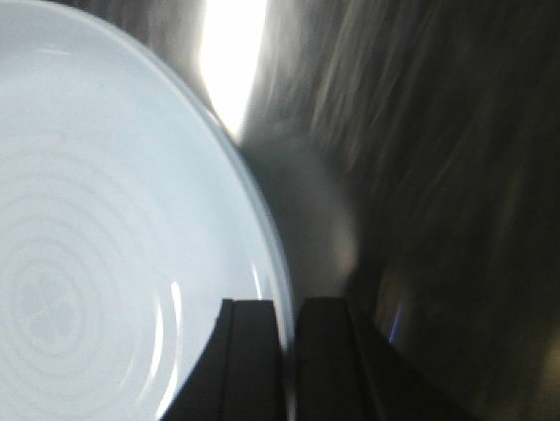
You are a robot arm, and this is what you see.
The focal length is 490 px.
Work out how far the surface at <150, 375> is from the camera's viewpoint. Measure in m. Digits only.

0.153

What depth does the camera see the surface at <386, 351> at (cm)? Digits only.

9.0

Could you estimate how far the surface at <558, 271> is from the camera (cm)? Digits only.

13.4

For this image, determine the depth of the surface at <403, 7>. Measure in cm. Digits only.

14.5

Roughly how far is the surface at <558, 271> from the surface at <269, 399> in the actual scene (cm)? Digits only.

9.5

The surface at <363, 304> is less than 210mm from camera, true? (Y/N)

Y

